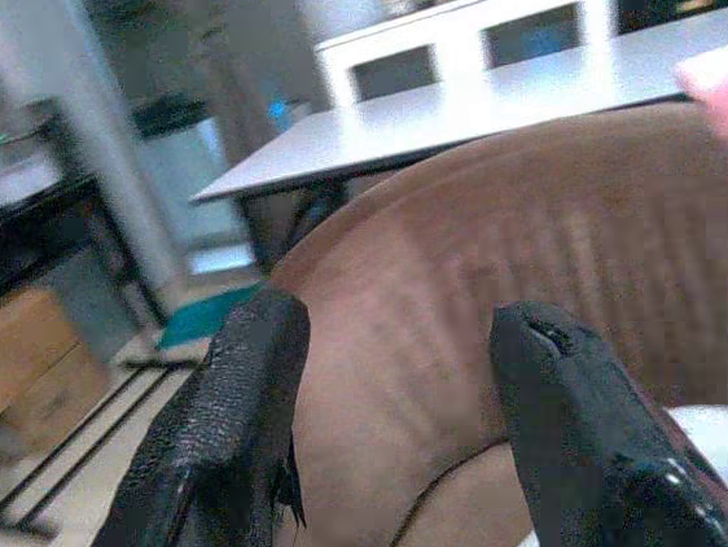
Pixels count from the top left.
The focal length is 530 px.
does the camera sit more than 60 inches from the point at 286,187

No.

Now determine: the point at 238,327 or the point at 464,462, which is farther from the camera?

point at 464,462

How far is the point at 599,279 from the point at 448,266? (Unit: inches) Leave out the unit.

7.0

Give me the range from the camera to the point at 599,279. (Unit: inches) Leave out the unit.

24.7

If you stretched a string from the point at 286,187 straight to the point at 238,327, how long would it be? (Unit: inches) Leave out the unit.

33.7

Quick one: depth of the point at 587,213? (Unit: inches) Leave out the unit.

24.9

